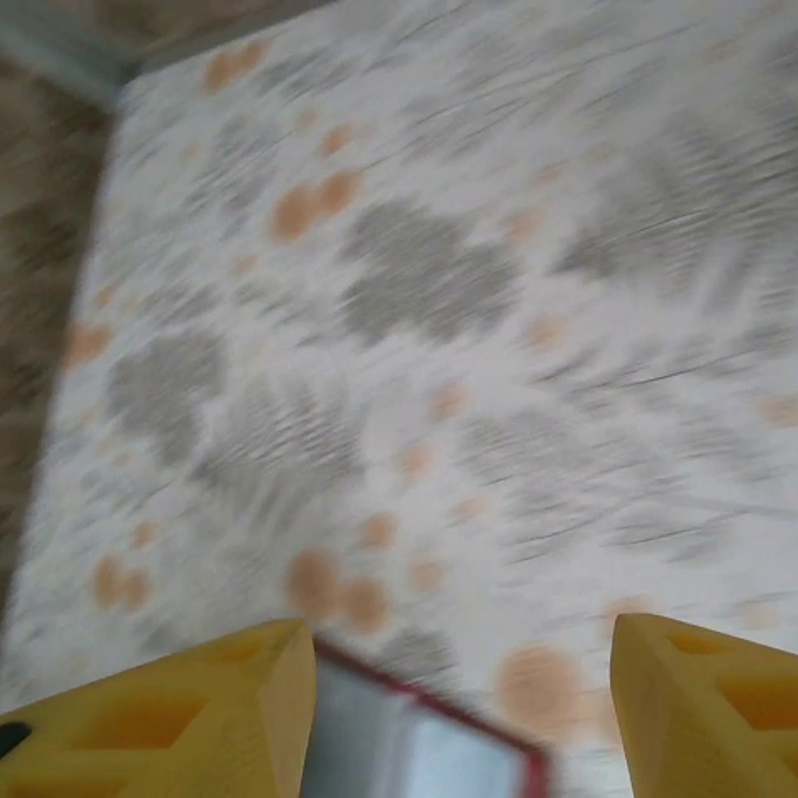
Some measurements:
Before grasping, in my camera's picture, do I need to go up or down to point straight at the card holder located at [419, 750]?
down
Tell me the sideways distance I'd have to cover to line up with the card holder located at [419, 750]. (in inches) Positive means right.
-0.7
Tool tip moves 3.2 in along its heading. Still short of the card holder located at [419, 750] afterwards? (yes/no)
Yes
